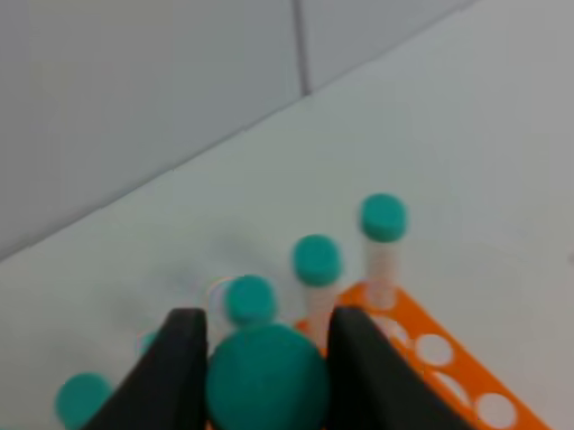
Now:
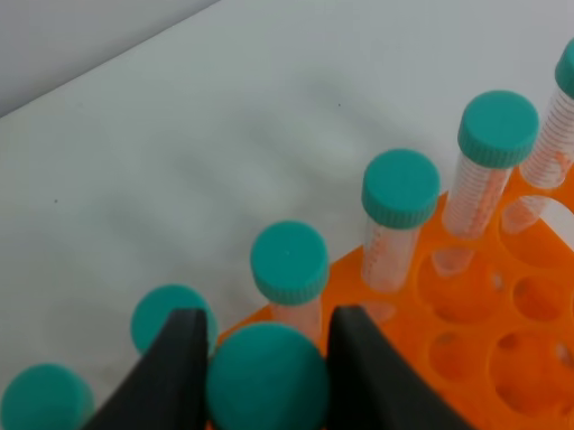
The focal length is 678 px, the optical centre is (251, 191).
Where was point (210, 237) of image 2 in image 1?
hidden
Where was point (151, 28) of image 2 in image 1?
[99, 209]
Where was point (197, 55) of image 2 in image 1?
[135, 228]
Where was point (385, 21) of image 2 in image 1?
[284, 197]
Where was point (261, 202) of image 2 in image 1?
hidden
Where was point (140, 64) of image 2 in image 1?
[88, 238]
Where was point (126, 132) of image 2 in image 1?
[73, 293]
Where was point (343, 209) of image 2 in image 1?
hidden
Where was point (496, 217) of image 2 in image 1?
hidden
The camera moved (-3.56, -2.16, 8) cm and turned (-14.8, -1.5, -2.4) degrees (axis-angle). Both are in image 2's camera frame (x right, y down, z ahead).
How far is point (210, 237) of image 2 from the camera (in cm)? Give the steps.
Match in image 1: hidden, so can't triangulate
Estimated depth ≈ 31.1 cm
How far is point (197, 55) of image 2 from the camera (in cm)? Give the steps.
Match in image 1: (135, 228)
Lens distortion: small
With the camera's turn undone = (135, 228) rotated by (14.8, 1.5, 2.4) degrees = (153, 46)
Disparity in x = 153 − 197 = -44 px
Pixels from centre = 153 − 251 = -98 px
Depth = (focal length × move right − pixels from centre × move ahead) / disparity = (678 × (-3.56) − (-98) × 8) / (-44) = (-2413.68 − (-784)) / (-44) = -1629.68 / (-44) = 37.0 cm
